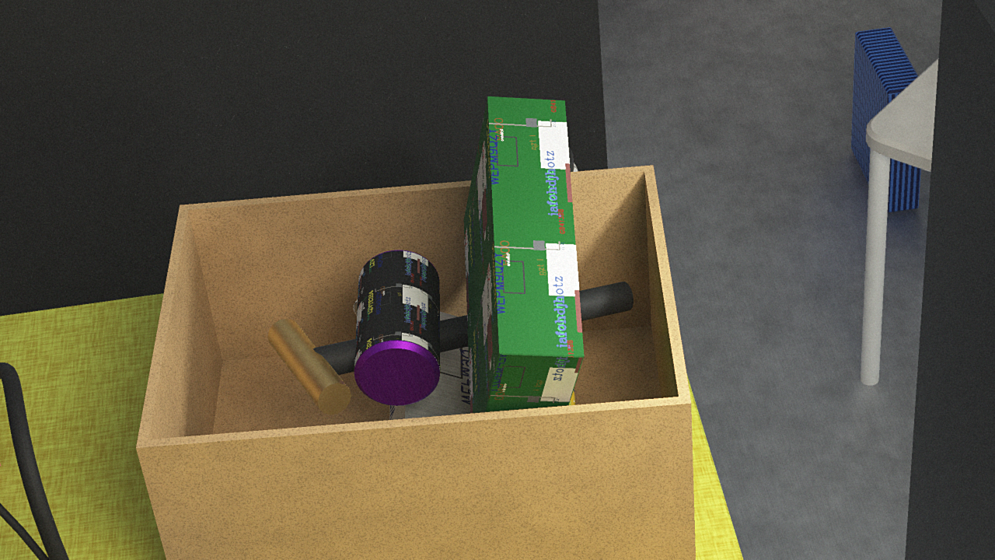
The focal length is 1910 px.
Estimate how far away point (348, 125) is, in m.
2.07
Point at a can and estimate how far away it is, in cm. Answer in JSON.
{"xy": [398, 328], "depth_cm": 145.9}
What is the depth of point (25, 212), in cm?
208.8
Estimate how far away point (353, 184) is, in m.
2.12
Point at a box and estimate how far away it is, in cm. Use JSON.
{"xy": [521, 260], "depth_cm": 136.6}
